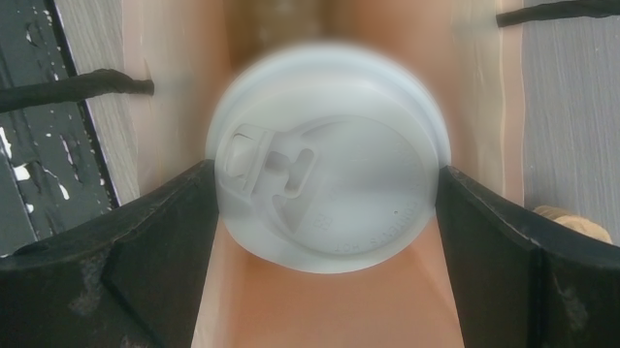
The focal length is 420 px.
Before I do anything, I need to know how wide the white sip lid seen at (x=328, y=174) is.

7.8 cm

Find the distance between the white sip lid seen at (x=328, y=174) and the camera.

14.1 cm

